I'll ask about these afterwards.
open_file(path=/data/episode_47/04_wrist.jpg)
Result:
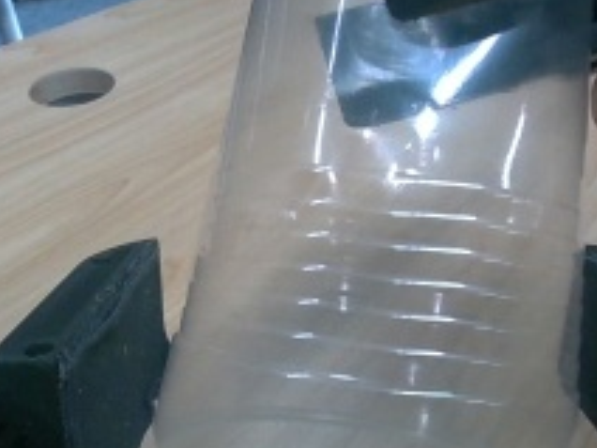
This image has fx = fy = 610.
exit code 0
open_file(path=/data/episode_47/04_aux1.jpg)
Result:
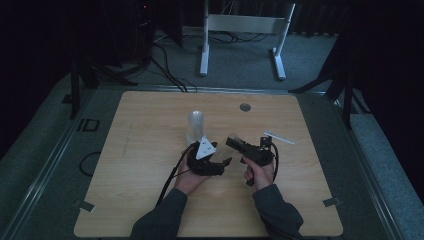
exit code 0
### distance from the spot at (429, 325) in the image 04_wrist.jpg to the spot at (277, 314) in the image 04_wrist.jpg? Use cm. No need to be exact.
Taking depth into account, the spot at (429, 325) in the image 04_wrist.jpg and the spot at (277, 314) in the image 04_wrist.jpg are 2 cm apart.

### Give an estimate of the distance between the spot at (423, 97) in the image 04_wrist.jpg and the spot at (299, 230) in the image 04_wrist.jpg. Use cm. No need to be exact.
Measured in 3D, the distance from the spot at (423, 97) in the image 04_wrist.jpg to the spot at (299, 230) in the image 04_wrist.jpg is 3 cm.

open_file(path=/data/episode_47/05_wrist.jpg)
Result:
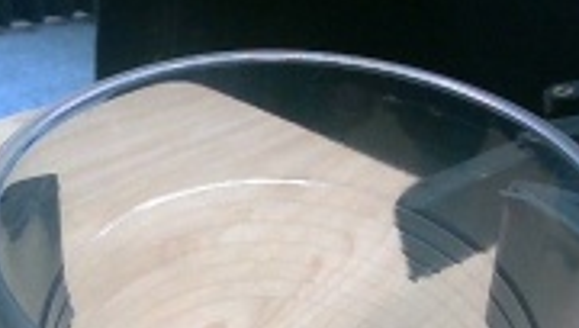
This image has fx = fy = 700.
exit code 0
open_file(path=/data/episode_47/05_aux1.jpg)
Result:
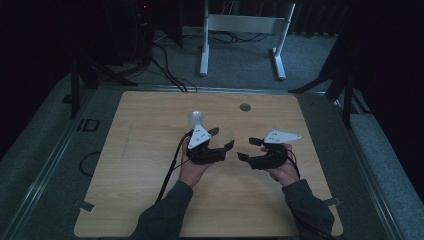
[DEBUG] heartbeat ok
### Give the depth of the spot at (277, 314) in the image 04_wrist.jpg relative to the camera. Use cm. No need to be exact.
The spot at (277, 314) in the image 04_wrist.jpg lies at roughly 8 cm from the camera.

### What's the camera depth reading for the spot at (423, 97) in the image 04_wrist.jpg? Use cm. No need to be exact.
Relative to the camera, the spot at (423, 97) in the image 04_wrist.jpg sits at a depth of 10 cm.

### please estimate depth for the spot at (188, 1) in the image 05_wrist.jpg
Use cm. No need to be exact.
The distance between the lens and the spot at (188, 1) in the image 05_wrist.jpg is 147 cm.

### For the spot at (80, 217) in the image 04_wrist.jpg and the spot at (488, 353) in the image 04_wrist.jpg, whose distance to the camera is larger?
Seen from the camera, of the spot at (80, 217) in the image 04_wrist.jpg and the spot at (488, 353) in the image 04_wrist.jpg the further one is the spot at (80, 217) in the image 04_wrist.jpg.

